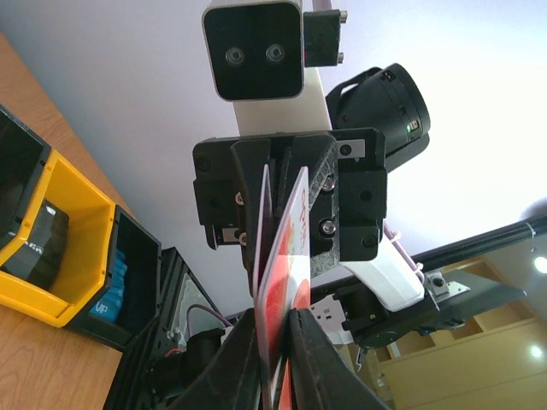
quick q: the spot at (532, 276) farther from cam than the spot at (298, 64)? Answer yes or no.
Yes.
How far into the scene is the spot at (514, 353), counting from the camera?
113.1 inches.
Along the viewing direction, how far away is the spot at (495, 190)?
29.9 inches.
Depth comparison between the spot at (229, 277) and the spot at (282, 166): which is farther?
The spot at (229, 277).
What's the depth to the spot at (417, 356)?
120.6 inches.
